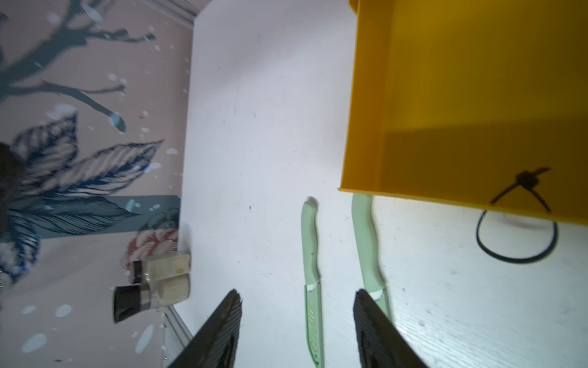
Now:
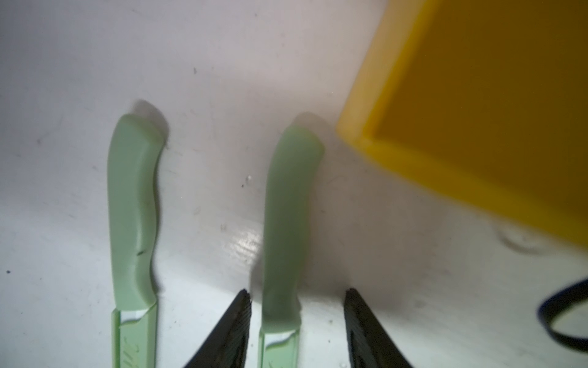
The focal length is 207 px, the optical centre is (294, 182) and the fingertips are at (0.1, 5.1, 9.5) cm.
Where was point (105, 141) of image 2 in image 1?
[299, 213]
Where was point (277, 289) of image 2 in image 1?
[367, 266]
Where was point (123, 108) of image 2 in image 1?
[304, 200]
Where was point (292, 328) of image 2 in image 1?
[380, 288]
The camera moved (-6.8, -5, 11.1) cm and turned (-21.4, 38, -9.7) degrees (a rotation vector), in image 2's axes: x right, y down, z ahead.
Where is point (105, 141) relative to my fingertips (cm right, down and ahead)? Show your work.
Match in image 1: (299, 213)
Lens distortion: small
Corrected for the turn = (299, 213) rotated by (21.4, -38, 9.7) degrees = (138, 115)
Shift in x = 138 − 105 = 33 px
Pixels from centre = 138 − 294 = -156 px
Depth = (focal length × move right − pixels from centre × move ahead) / shift = (207 × (-6.8) − (-156) × 11.1) / 33 = (-1407.6 − (-1731.6)) / 33 = 324 / 33 = 9.8 cm
Right of the camera = (x − centre x) × depth / focal length = (105 − 294) × 9.8 / 207 = -8.9 cm
Down from the camera = (y − centre y) × depth / focal length = (141 − 182) × 9.8 / 207 = -1.9 cm
Offset = (right, down, depth) − fingertips = (-8.9, -1.9, 9.8) − (0.1, 5.1, 9.5) = (-9.0, -7.0, 0.3) cm
Between the fingers? no
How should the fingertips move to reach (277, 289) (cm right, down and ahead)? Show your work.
Match in image 1: (367, 266)
Lens distortion: small
Corrected for the turn = (367, 266) rotated by (21.4, -38, 9.7) degrees = (215, 181)
Shift in y = 181 − 289 = -108 px
Pixels from centre = 181 − 182 = -1 px
Depth = (focal length × move down − pixels from centre × move ahead) / shift = (207 × (-5) − (-1) × 11.1) / (-108) = (-1035 − (-11.1)) / (-108) = -1023.9 / (-108) = 9.5 cm
Right of the camera ≈ -0.8 cm
Down from the camera ≈ 4.6 cm
Offset = (right, down, depth) − fingertips = (-0.8, 4.6, 9.5) − (0.1, 5.1, 9.5) = (-0.9, -0.5, 0.0) cm
Between the fingers? yes
